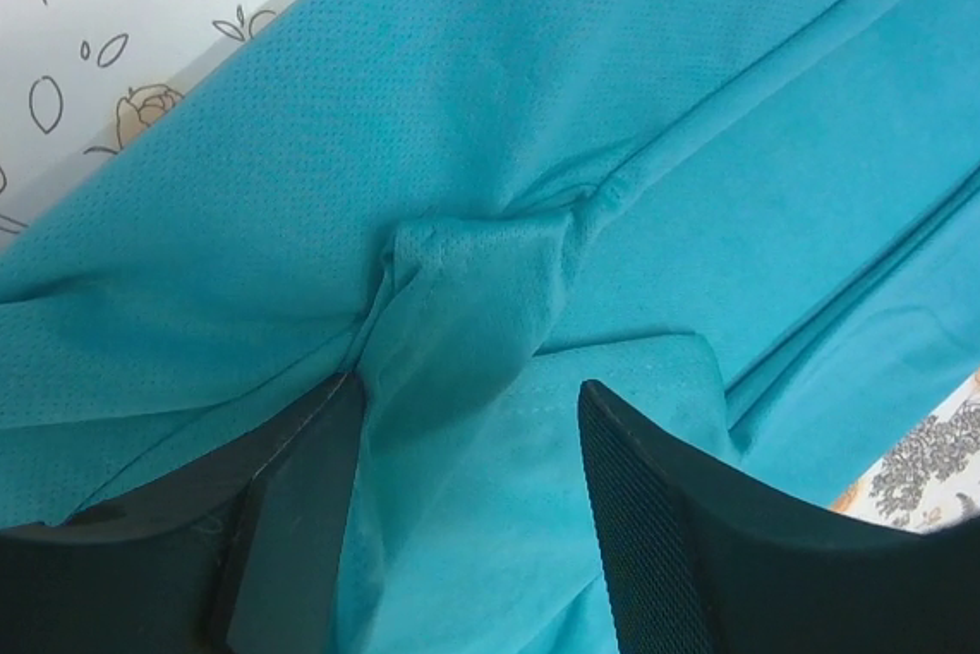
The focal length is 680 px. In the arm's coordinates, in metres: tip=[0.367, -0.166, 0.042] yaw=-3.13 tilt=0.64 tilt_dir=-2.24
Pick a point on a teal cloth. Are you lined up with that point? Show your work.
Teal cloth: at (692, 151)
Spot straight below the gripper: (438, 365)
Gap right in the image ≈ 0.074 m
Gap up in the image ≈ 0.045 m
Image right, in the arm's axes = (cos(yaw), sin(yaw)) = (cos(-3.13), sin(-3.13)) = (-1.000, -0.012)
Image up, in the arm's axes = (-sin(yaw), cos(yaw)) = (0.012, -1.000)
Move = gap right · image right + gap up · image up = 0.074 · (-1.000, -0.012) + 0.045 · (0.012, -1.000) = (-0.073, -0.046) m
New position = tip + move = (0.367, -0.166) + (-0.073, -0.046) = (0.294, -0.212) m
Distance to move = √((-0.073)² + (-0.046)²) = 0.086 m
Lined up (within 0.02 m)? 0.086 ≥ 0.02, so no
